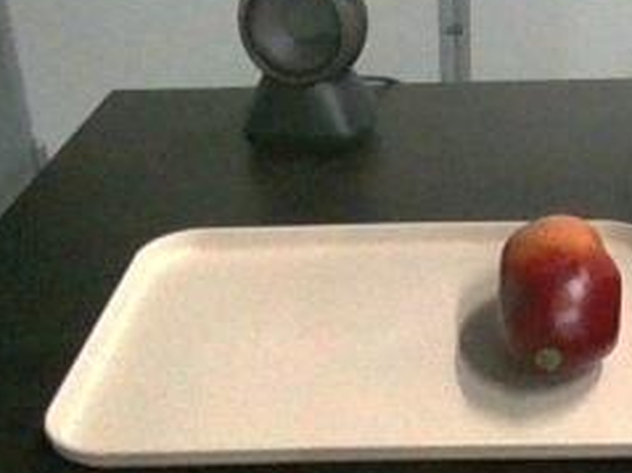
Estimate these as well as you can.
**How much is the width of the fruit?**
roughly 5.8 cm

